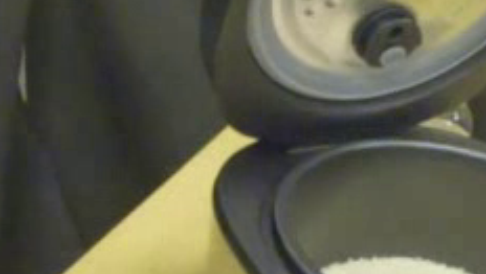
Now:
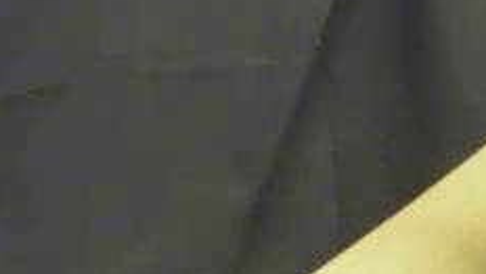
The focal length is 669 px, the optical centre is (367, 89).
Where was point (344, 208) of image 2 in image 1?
hidden
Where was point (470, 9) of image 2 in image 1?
[155, 41]
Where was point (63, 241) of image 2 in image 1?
out of view
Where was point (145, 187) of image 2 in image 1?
out of view
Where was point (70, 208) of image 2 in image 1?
out of view
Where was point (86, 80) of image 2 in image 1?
out of view
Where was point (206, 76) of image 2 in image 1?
out of view
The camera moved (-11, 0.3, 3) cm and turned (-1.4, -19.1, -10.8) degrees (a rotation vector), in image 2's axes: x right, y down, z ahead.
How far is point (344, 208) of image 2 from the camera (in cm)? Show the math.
Match in image 1: hidden, so can't triangulate
Estimated depth ≈ 117.3 cm
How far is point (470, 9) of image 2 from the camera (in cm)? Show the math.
Match in image 1: (155, 41)
Lens distortion: too large to triangulate
Estimated depth ≈ 93.4 cm
